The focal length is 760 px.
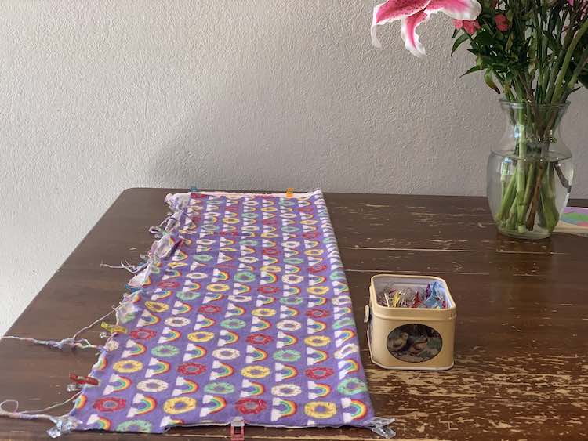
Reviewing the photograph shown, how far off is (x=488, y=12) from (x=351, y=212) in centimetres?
50

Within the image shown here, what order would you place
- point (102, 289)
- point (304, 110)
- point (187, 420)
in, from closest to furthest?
point (187, 420) < point (102, 289) < point (304, 110)

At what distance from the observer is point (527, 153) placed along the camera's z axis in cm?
126

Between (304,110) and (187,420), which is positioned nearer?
(187,420)

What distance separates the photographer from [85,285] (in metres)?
1.08

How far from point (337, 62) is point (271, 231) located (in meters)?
0.47

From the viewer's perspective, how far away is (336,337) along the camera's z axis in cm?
93

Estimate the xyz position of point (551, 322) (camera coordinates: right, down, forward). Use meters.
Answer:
(0.34, 0.14, 1.00)

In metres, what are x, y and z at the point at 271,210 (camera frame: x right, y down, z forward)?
(-0.04, -0.02, 1.46)

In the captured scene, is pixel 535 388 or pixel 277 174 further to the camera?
pixel 277 174

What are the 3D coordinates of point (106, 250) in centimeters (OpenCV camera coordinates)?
(-30, 5, 122)

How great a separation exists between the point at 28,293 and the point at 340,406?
47.6 inches

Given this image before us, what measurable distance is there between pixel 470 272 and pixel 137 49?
86 centimetres

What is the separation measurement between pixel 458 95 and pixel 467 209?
0.87 feet

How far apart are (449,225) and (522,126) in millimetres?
253

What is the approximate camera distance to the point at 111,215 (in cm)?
141

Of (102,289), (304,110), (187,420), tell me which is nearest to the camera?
(187,420)

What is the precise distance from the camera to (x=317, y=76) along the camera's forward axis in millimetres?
1617

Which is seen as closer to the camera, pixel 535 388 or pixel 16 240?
pixel 535 388

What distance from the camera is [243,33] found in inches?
62.7

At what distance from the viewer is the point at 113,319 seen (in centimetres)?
98

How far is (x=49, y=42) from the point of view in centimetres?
160

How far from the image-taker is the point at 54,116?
1.65m
